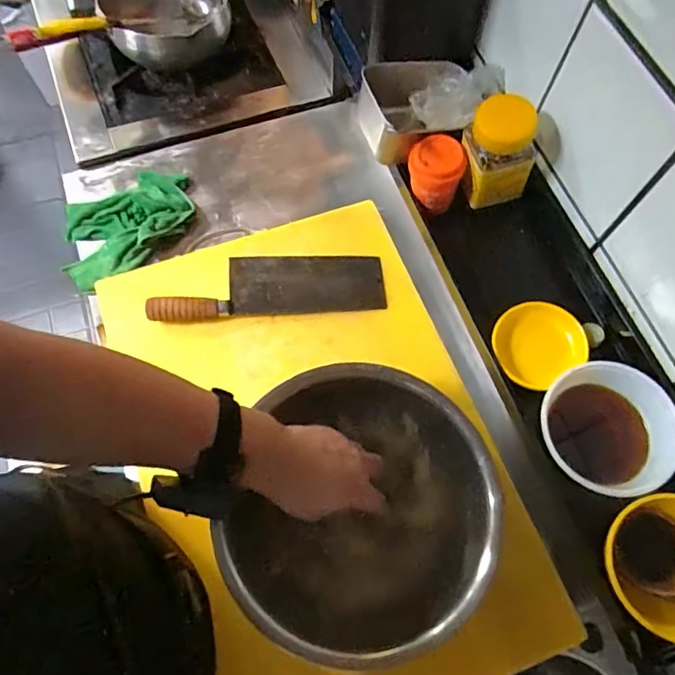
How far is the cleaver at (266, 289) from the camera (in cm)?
66.9
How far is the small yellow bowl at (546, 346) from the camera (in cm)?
52.7
